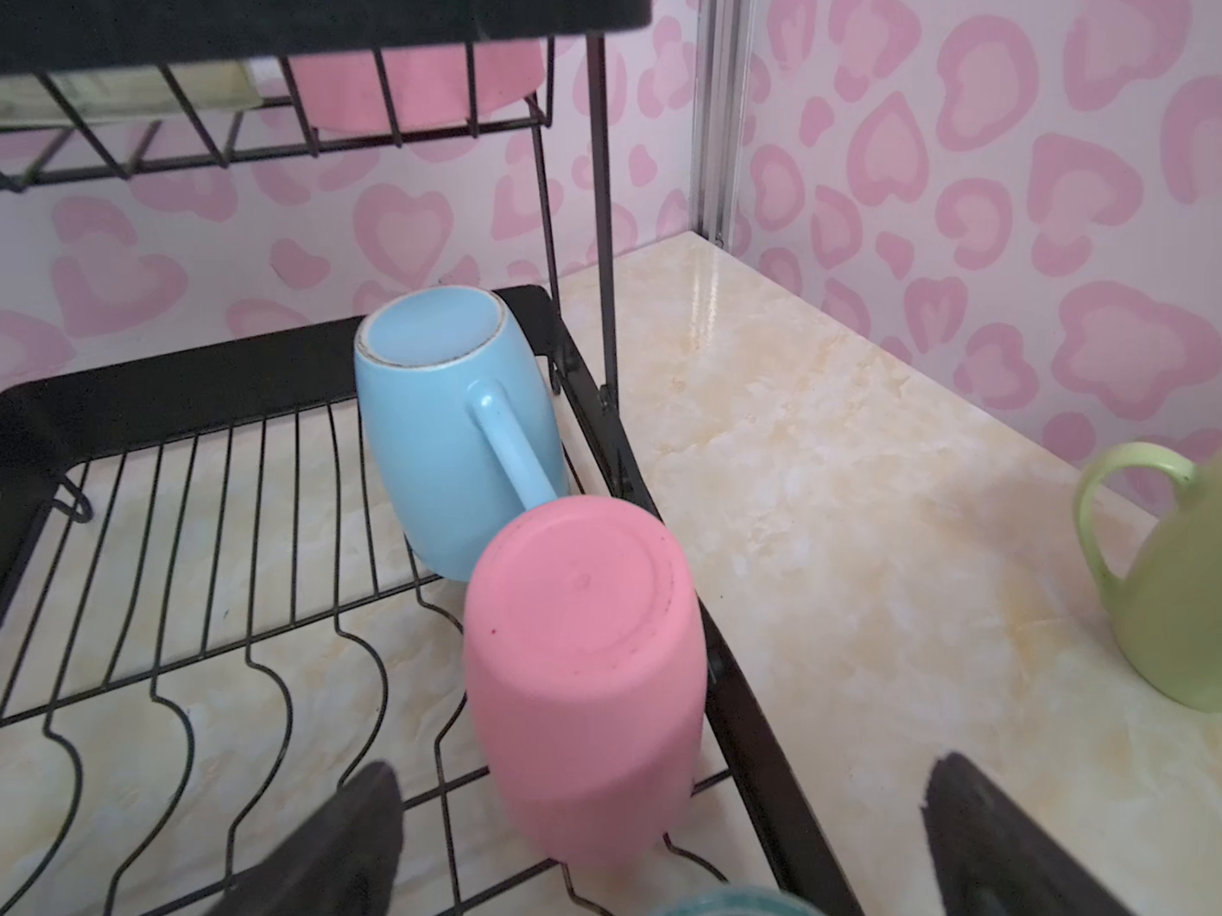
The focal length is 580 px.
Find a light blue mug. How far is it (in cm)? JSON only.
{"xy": [452, 393], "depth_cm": 21.0}
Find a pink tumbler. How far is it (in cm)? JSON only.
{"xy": [585, 666], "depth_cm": 13.6}
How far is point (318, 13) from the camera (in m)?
0.093
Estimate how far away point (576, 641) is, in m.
0.140
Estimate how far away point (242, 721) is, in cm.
23.4
